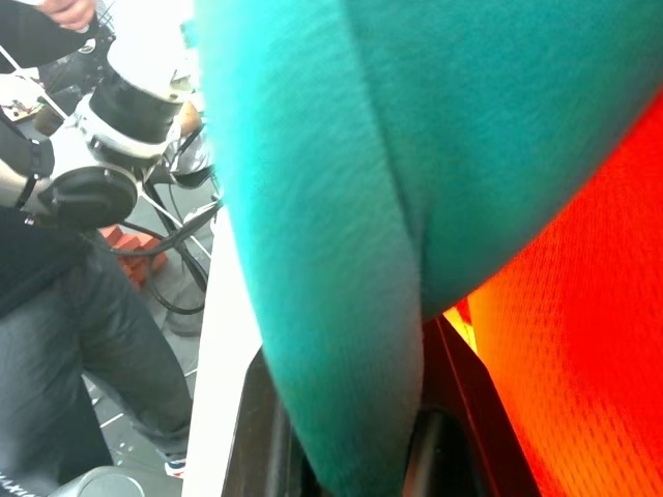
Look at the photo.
**Let me know the depth of the spot at (307,72). Answer in centimeters. Round it. Spell it out.**
Five centimetres.

**How far is the spot at (52,147) from me, looking through this camera (centimeters)? Round it. Spell it out.**
Twenty-eight centimetres.

**How far from the camera would you say the spot at (139,398) is (centimeters)? Round it. Spell it out.**
Seventy-seven centimetres.

**If you stretched a string from the spot at (52,147) straight to the spot at (307,72), how long would it be (centimeters)? Round it. Spell it out.**
Thirty centimetres.

**Which one's nearer, the spot at (401,468) or the spot at (46,169)?**
The spot at (401,468).

**What's the depth of the spot at (251,374) in this frame (centimeters)? Round it. Spell it out.**
Seven centimetres.

**Depth to the spot at (137,177), please. Answer in centimeters. Round it. Spell it out.**
Twenty-nine centimetres.

